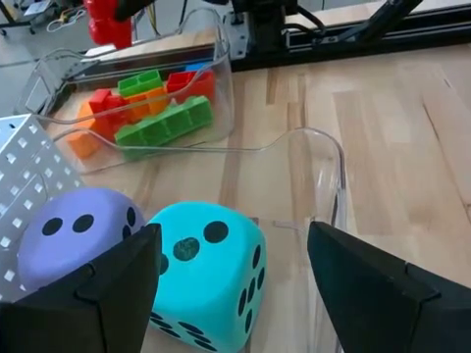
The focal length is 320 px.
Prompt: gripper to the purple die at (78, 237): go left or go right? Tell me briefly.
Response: Left, as far as I can tell.

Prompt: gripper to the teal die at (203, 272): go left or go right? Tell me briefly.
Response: Left, as far as I can tell.

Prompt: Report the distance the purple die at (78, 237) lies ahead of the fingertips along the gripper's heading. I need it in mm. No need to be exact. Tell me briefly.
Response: Something like 108 millimetres.

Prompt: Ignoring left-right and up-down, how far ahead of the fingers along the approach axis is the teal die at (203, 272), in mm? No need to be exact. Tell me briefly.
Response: Approximately 65 millimetres.

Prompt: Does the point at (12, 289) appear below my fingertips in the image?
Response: Yes.

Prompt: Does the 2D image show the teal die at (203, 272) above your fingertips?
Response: No.

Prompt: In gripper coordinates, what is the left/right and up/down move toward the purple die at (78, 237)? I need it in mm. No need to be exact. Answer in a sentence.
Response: You'd move 106 millimetres left and 64 millimetres down.

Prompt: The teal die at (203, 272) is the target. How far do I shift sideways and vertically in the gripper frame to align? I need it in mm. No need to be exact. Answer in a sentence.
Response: Shift 13 millimetres left and 63 millimetres down.

